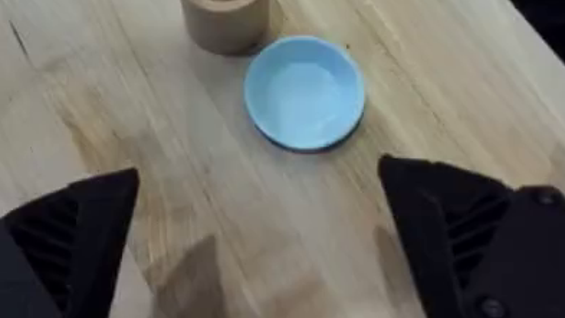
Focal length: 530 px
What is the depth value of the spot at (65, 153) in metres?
roughly 0.333 m
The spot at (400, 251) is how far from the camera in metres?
roughly 0.334 m
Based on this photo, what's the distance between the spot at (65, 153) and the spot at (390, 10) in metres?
roughly 0.244 m
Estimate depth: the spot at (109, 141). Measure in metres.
roughly 0.337 m
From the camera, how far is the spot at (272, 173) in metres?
roughly 0.340 m
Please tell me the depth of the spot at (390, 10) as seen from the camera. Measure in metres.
roughly 0.375 m
